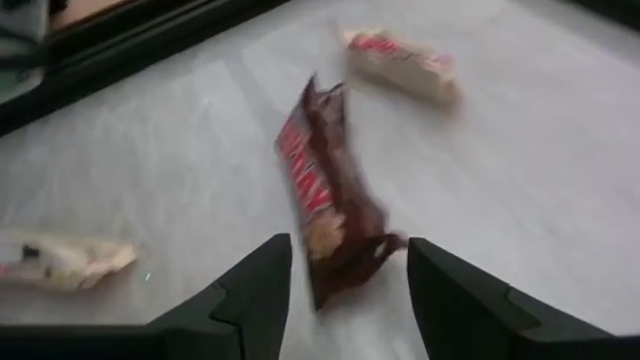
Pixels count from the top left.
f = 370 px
Operator: What depth does the camera see the point at 274,122 at in millimeters?
Robot: Its depth is about 177 millimetres.
Operator: Tell me the distance between the point at 189,27 and the point at 538,243. (in millimeters)
Robot: Just about 221 millimetres.
Operator: I want to know how far the point at 515,16 is from the camera. (in millimeters)
Robot: Looks like 187 millimetres.
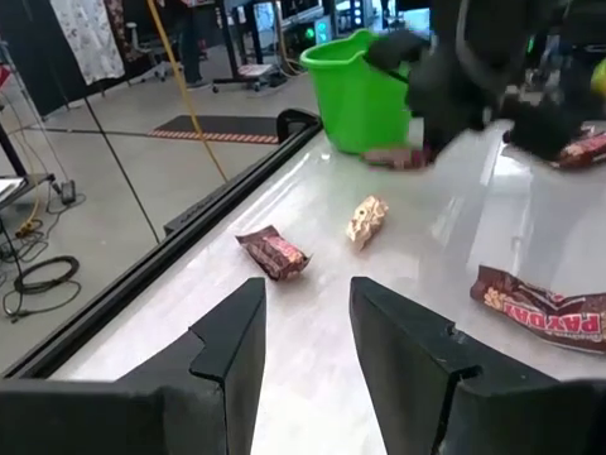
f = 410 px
Operator: What depth does the camera see the point at 211,180 at in millimeters?
Robot: Its depth is about 2537 millimetres.
Operator: Tell me the distance between the point at 119,185 and the point at 222,28. (in millimeters)
Robot: Just about 2300 millimetres.
Operator: I want to know how far the point at 253,416 is from the camera. (in millimeters)
Robot: Looks like 87 millimetres.
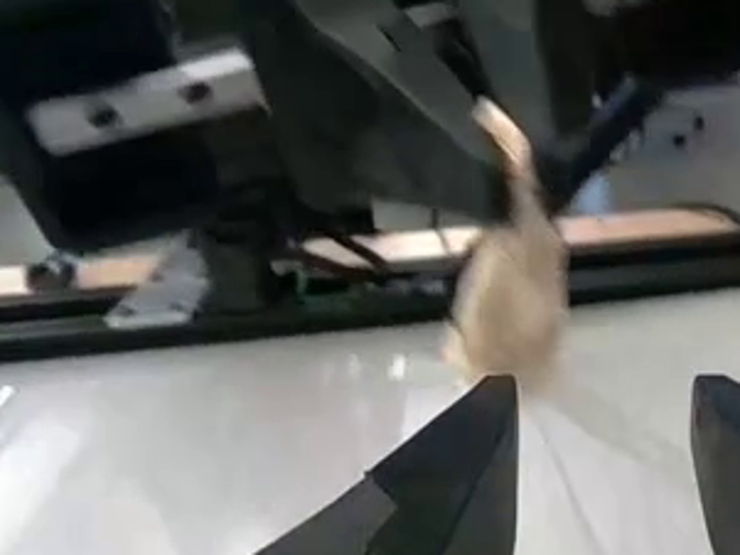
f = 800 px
Operator: What depth does the camera see the point at 399,489 at in millimeters?
Robot: Its depth is about 73 millimetres.
Operator: Tell me the distance between the point at 399,489 and the point at 623,362. (in millimeters)
Robot: Just about 366 millimetres.
Operator: I want to know how far the point at 335,182 is from the camera. (in millimeters)
Robot: Looks like 182 millimetres.
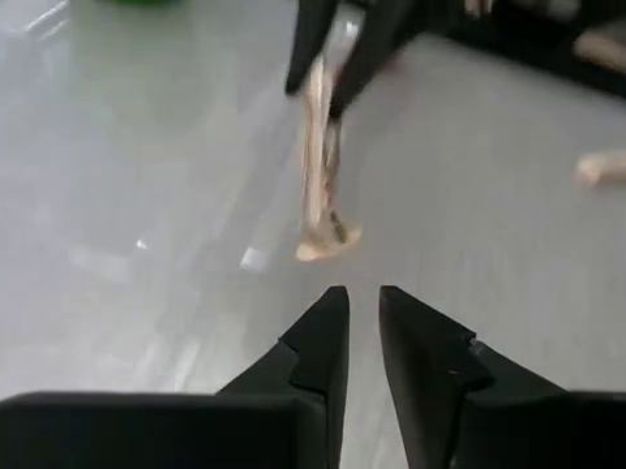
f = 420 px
Operator: What depth does the camera see the point at 198,235 at in millimeters?
Robot: Its depth is about 266 millimetres.
Operator: Tell me the distance between the point at 505,371 and the point at 581,171. (in millimeters)
Robot: Just about 399 millimetres.
Operator: I want to know how far the point at 72,232 is from the camera. (in millimeters)
Robot: Looks like 249 millimetres.
